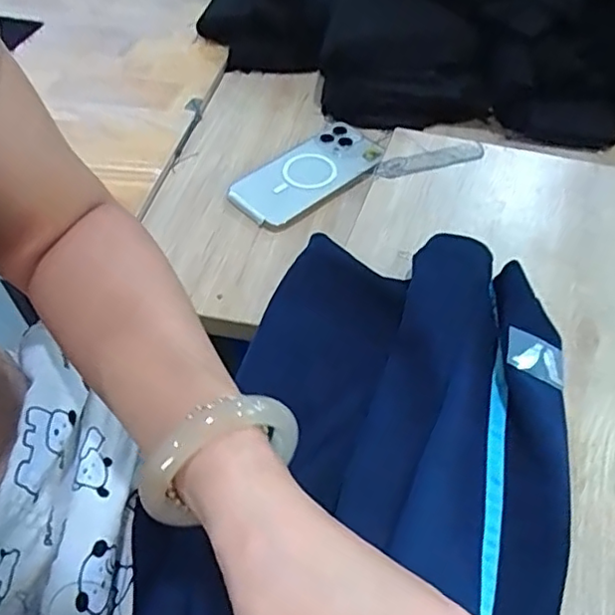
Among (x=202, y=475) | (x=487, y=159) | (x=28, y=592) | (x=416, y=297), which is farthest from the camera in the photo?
(x=487, y=159)

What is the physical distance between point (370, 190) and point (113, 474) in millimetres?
327

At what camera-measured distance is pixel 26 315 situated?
0.652 meters

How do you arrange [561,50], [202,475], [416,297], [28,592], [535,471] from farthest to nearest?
[561,50]
[416,297]
[535,471]
[28,592]
[202,475]

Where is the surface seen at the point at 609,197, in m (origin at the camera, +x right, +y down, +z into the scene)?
(0.252, -0.092, 0.517)

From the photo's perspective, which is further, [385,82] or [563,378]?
[385,82]

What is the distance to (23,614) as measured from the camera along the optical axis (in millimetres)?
327

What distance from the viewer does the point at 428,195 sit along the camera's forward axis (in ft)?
1.775

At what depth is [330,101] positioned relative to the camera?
696mm

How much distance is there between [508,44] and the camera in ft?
2.078

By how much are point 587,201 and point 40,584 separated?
495mm

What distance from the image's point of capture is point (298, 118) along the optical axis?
0.686 metres

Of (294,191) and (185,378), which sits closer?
(185,378)

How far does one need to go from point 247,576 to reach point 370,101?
1.881 feet

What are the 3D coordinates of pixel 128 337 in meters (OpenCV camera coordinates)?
(-0.085, 0.014, 0.287)

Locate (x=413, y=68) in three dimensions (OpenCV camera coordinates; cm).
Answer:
(10.9, -24.8, 64.0)

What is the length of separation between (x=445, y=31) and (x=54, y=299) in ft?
1.564

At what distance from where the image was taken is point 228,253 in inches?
22.19

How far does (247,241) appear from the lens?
56.9 cm

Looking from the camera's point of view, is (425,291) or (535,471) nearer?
(535,471)

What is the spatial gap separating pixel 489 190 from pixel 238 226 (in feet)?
0.751

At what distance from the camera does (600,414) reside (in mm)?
407

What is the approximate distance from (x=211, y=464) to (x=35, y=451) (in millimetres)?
180
